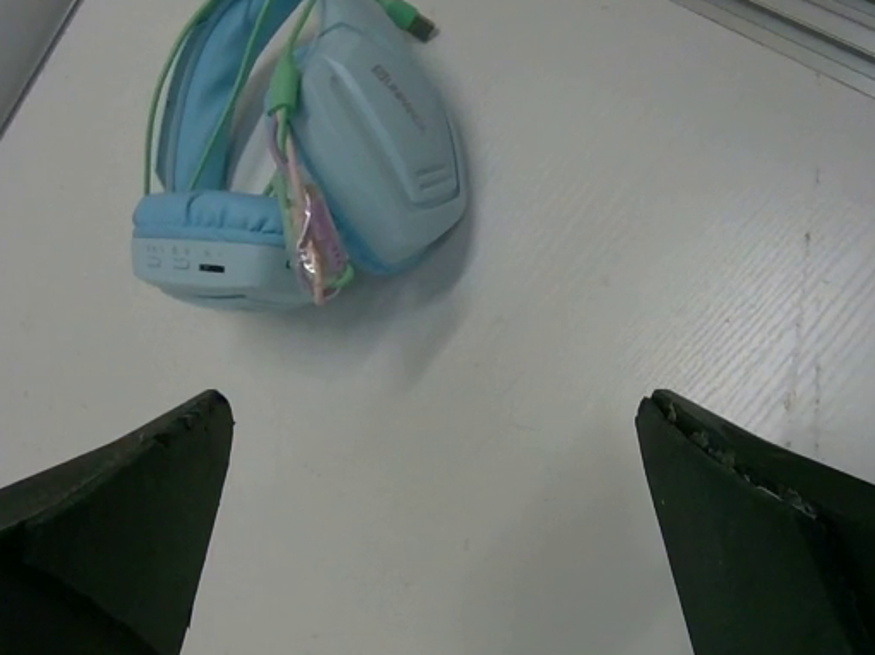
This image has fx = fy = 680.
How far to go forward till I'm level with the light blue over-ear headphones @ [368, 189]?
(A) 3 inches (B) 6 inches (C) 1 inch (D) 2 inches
B
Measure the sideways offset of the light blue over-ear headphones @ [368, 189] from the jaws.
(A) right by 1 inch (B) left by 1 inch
B
